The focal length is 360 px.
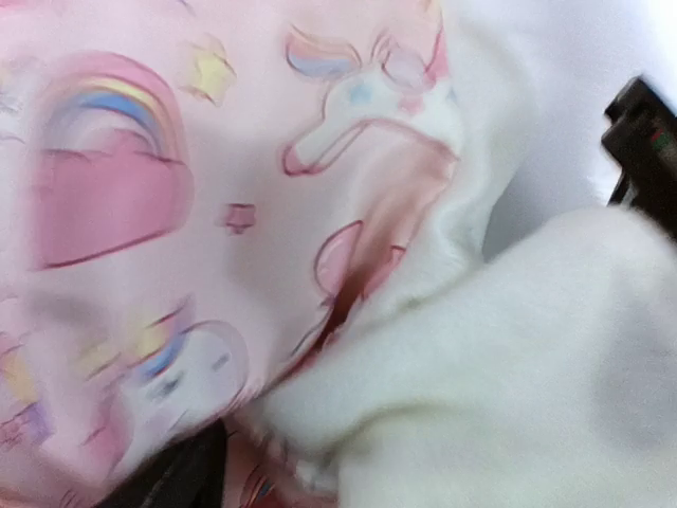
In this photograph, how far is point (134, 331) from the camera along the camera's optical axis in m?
0.062

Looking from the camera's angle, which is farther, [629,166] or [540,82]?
[540,82]

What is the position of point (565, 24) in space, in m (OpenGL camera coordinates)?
(0.138, 0.129, -0.150)

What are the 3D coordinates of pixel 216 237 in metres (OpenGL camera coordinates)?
(-0.024, 0.002, -0.073)

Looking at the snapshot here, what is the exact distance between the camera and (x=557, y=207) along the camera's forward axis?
16.2 cm

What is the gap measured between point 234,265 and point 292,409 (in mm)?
38

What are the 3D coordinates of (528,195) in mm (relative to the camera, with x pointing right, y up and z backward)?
(102, 27, -164)

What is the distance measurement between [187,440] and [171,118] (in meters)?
0.071

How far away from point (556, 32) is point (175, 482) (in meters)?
0.254

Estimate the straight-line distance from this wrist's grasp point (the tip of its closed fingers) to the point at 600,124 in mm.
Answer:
203

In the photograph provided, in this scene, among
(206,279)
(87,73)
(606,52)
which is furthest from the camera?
(606,52)

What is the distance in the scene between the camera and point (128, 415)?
60 millimetres

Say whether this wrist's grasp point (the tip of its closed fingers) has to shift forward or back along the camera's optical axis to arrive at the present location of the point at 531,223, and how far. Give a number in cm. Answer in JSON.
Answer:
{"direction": "forward", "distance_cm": 7.2}

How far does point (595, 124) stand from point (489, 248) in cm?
9.7

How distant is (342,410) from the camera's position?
0.263ft

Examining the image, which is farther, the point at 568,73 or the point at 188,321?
the point at 568,73

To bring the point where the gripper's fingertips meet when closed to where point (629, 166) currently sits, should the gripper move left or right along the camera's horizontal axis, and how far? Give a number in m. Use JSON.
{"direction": "right", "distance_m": 0.093}

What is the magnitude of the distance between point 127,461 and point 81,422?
1.4 cm

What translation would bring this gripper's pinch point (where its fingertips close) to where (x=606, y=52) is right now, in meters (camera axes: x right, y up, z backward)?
(0.165, 0.168, -0.054)

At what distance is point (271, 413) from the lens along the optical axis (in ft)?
0.273

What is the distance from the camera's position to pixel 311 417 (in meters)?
0.081

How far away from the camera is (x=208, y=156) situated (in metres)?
0.070

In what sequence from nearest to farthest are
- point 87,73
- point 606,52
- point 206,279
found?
point 87,73, point 206,279, point 606,52

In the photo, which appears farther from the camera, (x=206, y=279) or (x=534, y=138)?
(x=534, y=138)

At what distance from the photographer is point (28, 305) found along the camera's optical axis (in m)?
0.048

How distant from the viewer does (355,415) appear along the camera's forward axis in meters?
0.080

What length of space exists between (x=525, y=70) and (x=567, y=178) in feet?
0.203
